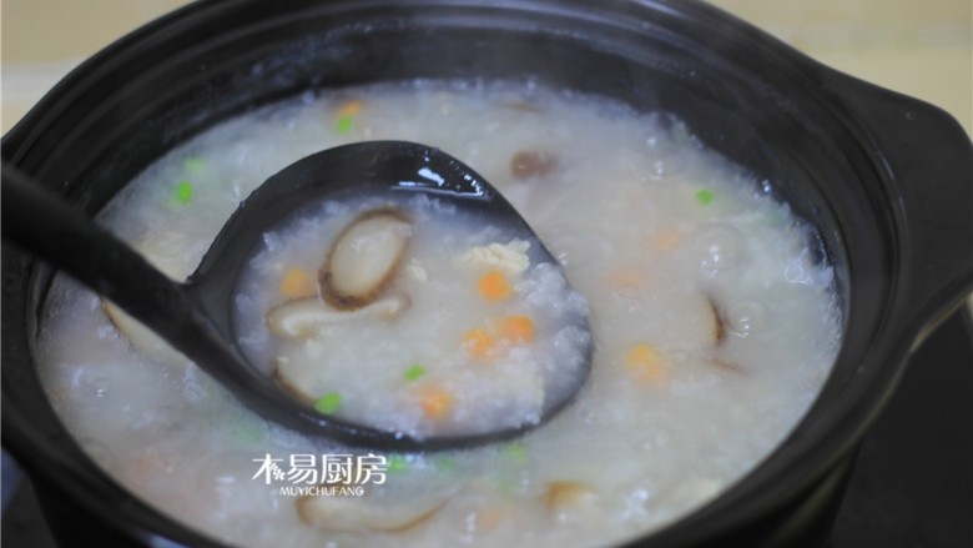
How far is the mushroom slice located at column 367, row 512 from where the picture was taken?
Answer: 42.9 cm.
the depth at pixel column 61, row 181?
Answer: 48.9 cm.
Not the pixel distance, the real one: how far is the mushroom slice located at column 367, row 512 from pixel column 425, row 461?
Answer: 2.1 cm.
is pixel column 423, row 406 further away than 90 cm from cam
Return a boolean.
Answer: False
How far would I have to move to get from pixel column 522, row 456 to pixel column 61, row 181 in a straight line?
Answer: 15.6 cm.
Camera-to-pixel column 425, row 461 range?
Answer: 44.1 cm.
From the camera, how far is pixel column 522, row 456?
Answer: 44.1 cm.
